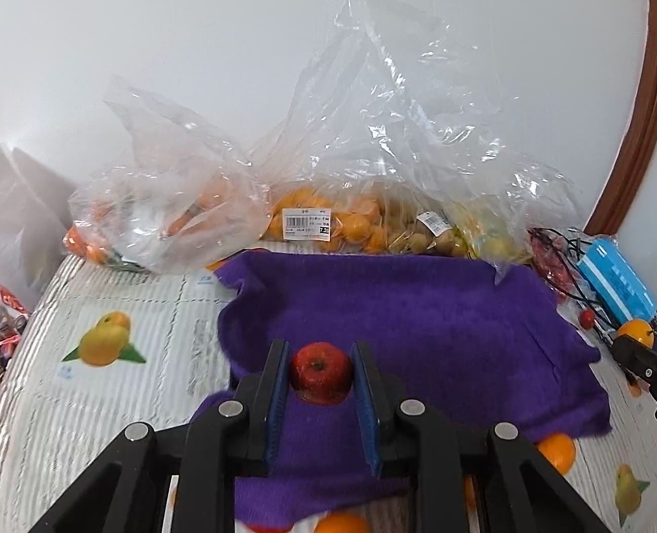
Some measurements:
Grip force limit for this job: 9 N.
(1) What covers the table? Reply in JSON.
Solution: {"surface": "white ribbed cloth with fruit prints"}
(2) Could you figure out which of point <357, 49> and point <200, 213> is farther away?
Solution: point <200, 213>
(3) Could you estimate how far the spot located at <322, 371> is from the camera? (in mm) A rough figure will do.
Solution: 107
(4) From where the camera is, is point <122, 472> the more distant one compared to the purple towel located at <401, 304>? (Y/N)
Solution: N
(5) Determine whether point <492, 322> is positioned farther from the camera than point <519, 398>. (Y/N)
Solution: Y
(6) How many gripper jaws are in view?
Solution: Two jaws
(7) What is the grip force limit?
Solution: The grip force limit is 9 N.
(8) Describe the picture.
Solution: A black gripper holds a round red fruit above a purple cloth, with clear plastic bags of fruit lined up behind it against a pale wall.
